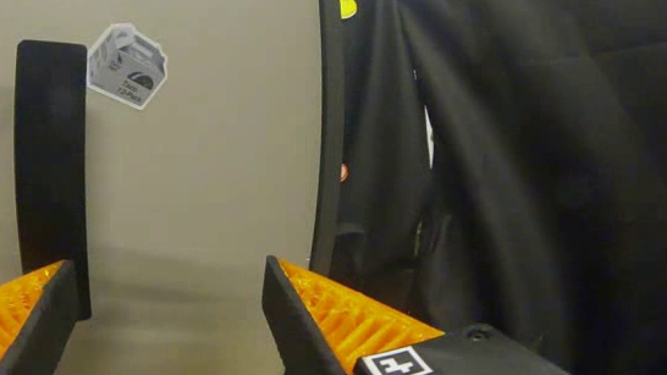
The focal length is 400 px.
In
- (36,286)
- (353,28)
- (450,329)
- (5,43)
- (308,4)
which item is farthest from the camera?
(353,28)

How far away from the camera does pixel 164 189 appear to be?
0.271 meters

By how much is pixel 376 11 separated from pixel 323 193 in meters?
1.132

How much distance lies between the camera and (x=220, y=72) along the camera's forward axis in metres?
0.271

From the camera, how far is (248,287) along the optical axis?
0.325 meters

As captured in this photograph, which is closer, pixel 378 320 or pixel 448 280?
pixel 378 320

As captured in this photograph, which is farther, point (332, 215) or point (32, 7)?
point (332, 215)

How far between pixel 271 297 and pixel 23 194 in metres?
0.173

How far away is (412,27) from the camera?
3.916ft

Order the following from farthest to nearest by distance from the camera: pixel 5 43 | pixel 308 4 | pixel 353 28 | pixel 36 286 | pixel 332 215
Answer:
pixel 353 28
pixel 332 215
pixel 308 4
pixel 5 43
pixel 36 286

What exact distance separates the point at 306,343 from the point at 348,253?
1.186m

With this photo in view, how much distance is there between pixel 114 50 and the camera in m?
0.230

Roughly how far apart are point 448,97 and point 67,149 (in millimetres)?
1078

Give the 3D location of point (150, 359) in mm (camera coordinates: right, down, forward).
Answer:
(-143, 190, 304)

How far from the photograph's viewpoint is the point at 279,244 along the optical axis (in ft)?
1.074

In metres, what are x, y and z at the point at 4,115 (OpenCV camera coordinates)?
(-0.228, -0.049, 0.197)

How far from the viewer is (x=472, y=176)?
1051 mm

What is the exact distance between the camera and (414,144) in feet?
4.040

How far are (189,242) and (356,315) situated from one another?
0.206m

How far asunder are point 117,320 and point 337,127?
10.29 inches

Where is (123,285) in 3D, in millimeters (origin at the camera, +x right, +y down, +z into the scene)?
(-156, 97, 274)

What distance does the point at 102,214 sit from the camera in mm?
253

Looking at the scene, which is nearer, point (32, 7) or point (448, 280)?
point (32, 7)
